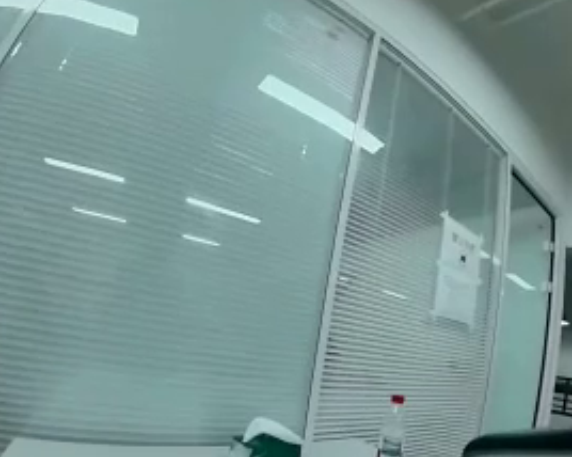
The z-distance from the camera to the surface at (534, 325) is 168cm.
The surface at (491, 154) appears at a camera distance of 166cm.
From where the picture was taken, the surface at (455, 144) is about 148cm away.
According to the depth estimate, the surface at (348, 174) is 112cm from the camera.
